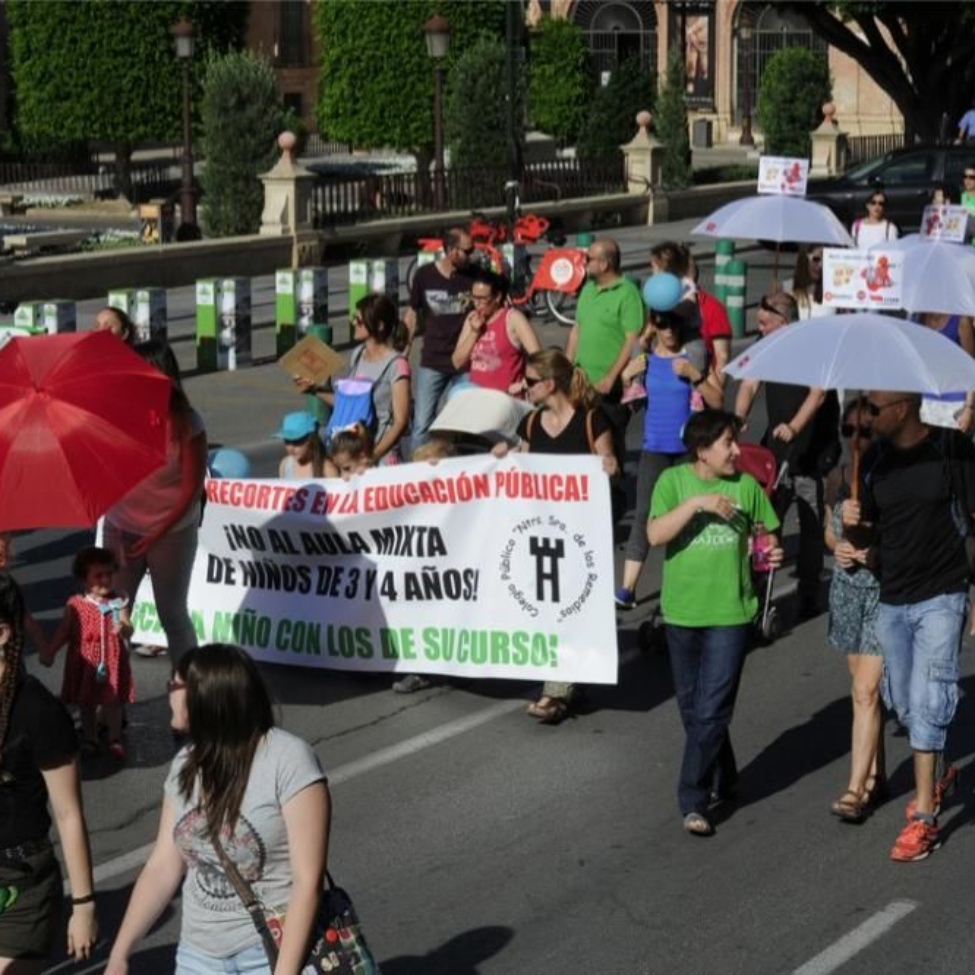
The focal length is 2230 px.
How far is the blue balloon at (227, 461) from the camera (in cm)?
1196.9
